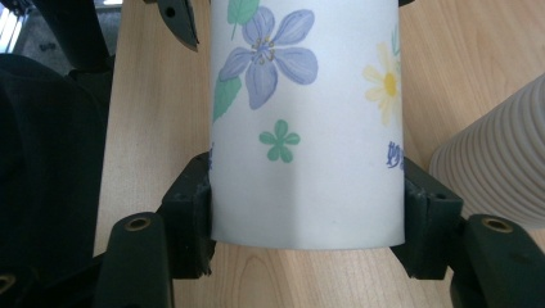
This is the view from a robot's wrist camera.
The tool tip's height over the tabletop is 8.4 cm.
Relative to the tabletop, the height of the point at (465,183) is 3.3 cm.
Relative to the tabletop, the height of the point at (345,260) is 0.0 cm.
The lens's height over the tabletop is 18.9 cm.
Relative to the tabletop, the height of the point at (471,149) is 4.5 cm.
